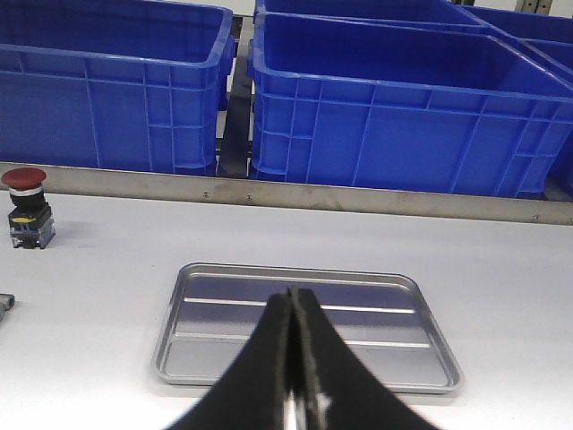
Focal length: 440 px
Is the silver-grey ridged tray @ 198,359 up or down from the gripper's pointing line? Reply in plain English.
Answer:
To aim directly at the silver-grey ridged tray @ 198,359, the end effector must shift, in its own frame, down.
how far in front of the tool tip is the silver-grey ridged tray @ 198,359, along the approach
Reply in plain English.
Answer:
The axial distance from the jaws to the silver-grey ridged tray @ 198,359 is 18 cm.
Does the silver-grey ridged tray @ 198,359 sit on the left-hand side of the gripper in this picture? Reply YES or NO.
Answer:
YES
